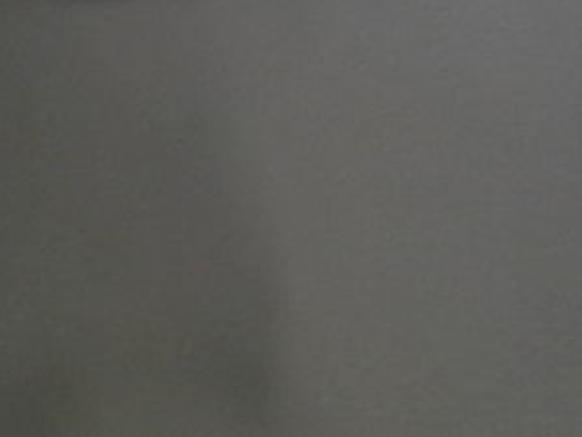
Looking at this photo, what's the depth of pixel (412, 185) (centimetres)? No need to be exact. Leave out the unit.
26

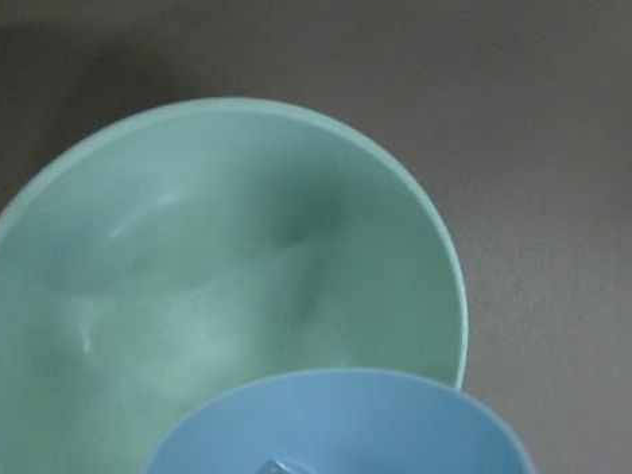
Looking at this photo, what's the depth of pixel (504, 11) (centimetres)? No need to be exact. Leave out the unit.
24

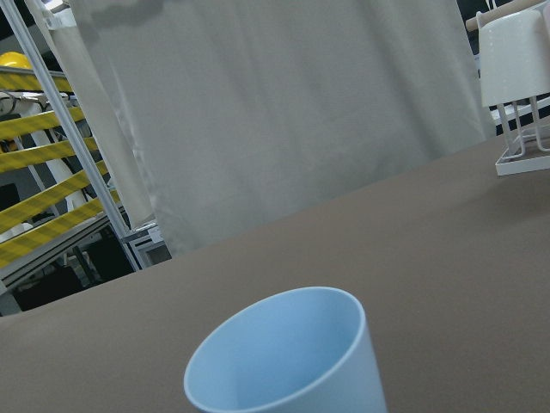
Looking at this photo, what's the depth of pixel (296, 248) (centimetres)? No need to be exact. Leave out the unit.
51

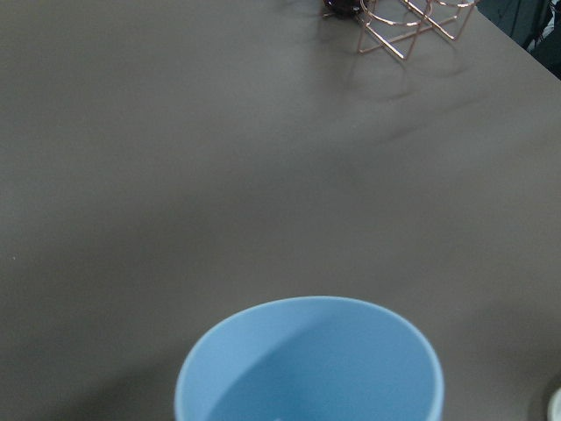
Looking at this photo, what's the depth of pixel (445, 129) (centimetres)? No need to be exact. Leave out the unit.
47

